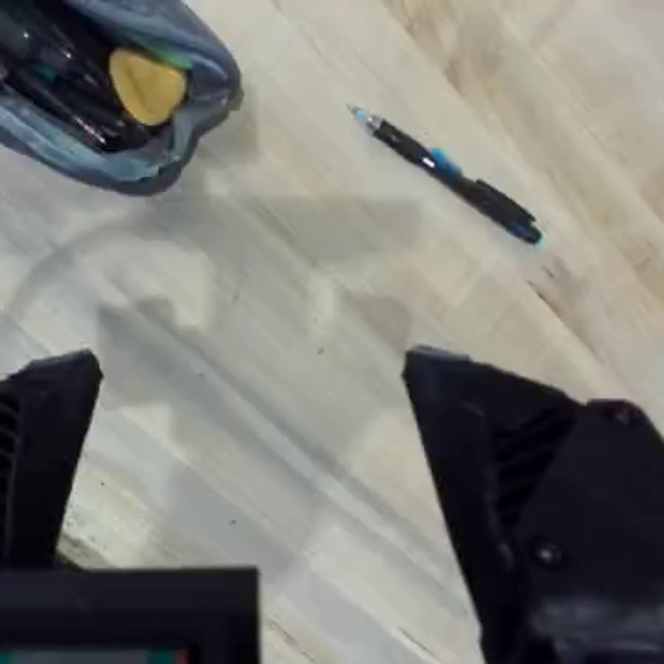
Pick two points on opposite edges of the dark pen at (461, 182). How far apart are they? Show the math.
Physical size: about 14.4 cm
Opposite edges: (352, 107), (540, 236)
Size in the image = sqrt((540 - 352)^2 + (236 - 107)^2) = 228 px
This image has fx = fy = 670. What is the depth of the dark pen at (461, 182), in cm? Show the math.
Distance = focal length * physical size / size in the image = 670 * 14.4 / 228 = 42.3 cm
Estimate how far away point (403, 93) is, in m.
0.401
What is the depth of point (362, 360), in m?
0.433
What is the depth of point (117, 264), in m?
0.400
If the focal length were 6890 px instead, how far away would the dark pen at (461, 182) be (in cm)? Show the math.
Distance = focal length * physical size / size in the image = 6890 * 14.4 / 228 = 435.2 cm
